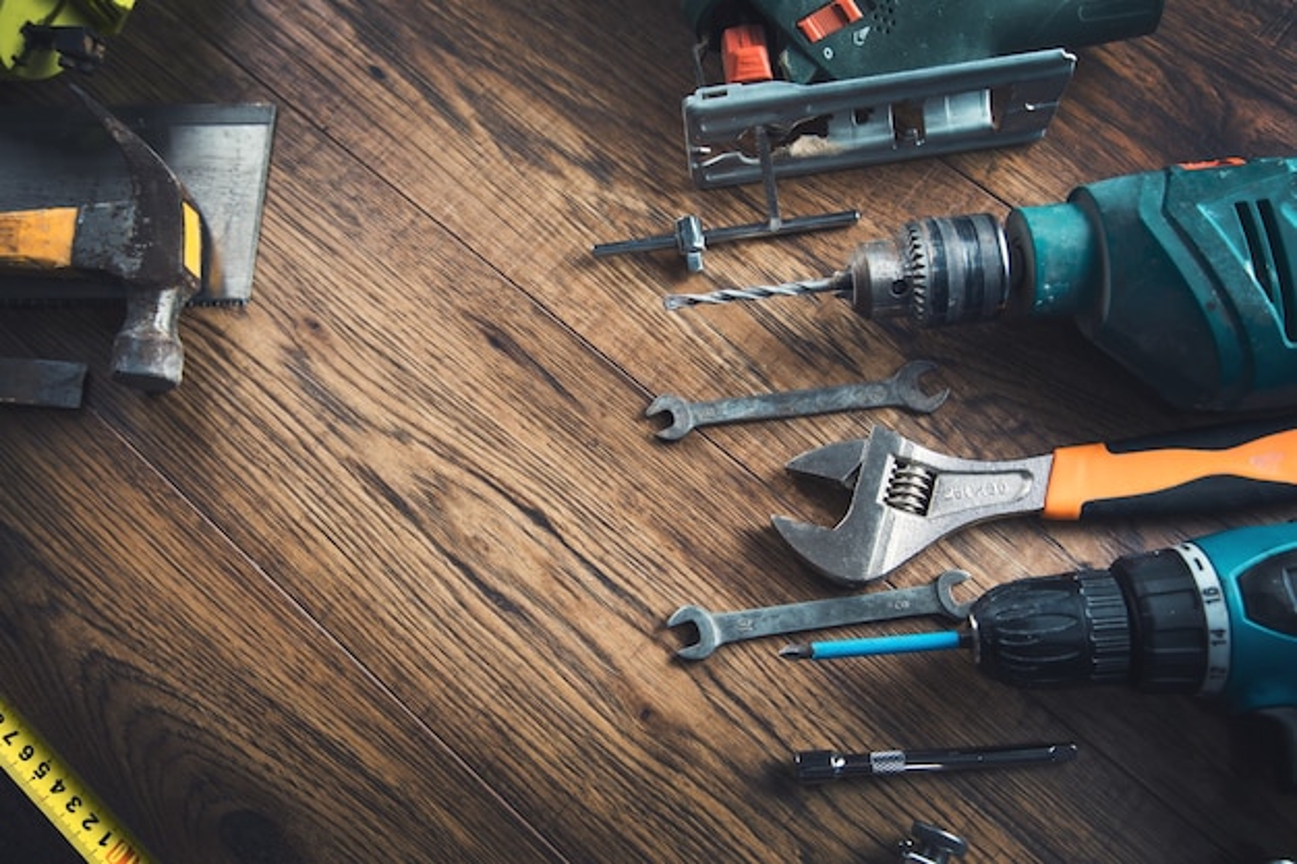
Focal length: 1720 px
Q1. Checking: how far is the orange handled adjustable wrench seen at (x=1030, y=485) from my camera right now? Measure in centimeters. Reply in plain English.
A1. It's 64.0 cm away.

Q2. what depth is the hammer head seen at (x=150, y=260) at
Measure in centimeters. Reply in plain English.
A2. It's roughly 64.8 cm from the lens.

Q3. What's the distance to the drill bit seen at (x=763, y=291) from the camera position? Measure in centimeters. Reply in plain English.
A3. 66.5 cm.

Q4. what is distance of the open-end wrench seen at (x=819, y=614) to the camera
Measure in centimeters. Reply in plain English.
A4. Approximately 64.2 cm.

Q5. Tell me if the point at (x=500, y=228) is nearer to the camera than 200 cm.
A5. Yes

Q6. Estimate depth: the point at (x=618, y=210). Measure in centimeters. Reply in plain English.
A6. The camera is 67.9 cm from the point at (x=618, y=210).

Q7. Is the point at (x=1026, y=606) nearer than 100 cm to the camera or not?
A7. Yes

